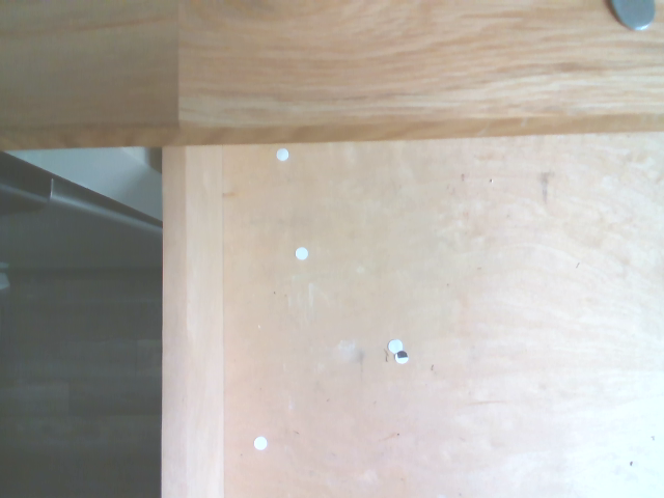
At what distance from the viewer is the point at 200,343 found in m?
0.34

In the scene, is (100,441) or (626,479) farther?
(100,441)

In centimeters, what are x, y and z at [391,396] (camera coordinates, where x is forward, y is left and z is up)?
(38.9, -3.6, -9.5)

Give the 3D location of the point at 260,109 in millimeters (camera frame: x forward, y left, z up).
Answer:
(211, 24, 45)

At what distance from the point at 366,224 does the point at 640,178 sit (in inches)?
6.71

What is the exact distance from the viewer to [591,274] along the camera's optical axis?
389mm

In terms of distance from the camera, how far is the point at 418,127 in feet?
0.70

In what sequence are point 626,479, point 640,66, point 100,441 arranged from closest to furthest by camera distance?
point 640,66 < point 626,479 < point 100,441

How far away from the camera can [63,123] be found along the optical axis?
0.705 feet

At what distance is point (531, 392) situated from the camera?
1.267ft

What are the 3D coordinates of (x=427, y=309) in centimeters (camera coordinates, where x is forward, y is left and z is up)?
(39.1, -5.9, -4.1)

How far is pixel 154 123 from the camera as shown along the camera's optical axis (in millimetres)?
213

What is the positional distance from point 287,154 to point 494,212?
0.13m

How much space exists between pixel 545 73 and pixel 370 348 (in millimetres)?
224

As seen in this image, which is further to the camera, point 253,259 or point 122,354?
point 122,354

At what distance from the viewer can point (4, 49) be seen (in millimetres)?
216

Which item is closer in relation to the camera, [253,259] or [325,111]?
[325,111]

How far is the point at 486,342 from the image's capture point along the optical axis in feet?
1.28

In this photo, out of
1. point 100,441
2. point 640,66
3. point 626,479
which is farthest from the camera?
point 100,441

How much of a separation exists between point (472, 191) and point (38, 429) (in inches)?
39.30

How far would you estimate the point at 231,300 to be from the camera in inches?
15.52

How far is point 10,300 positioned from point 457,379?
3.189 ft

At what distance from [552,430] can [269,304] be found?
0.19 meters
